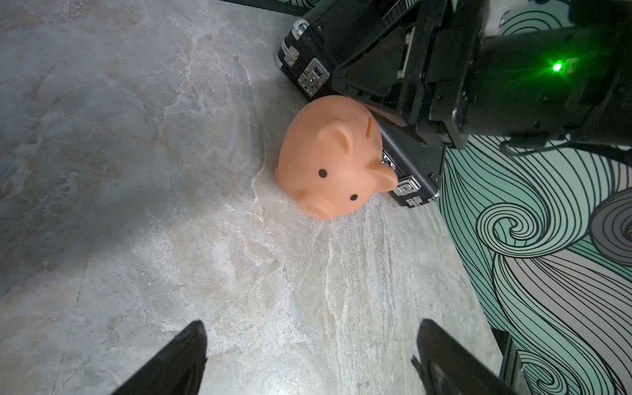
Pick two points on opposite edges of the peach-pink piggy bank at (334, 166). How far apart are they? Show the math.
True size ~ 10.6 cm
Endpoints: (302, 108), (358, 209)
Apparent size = sqrt((358 - 302)**2 + (209 - 108)**2) = 115 px
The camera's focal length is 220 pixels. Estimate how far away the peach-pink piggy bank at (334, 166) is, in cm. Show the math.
Depth = focal length * true size / apparent size = 220 * 10.6 / 115 = 20.3 cm
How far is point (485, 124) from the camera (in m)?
0.144
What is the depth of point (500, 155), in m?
0.429
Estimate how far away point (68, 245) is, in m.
0.151
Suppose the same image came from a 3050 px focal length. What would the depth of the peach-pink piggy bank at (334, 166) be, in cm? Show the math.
Depth = focal length * true size / apparent size = 3050 * 10.6 / 115 = 281.1 cm
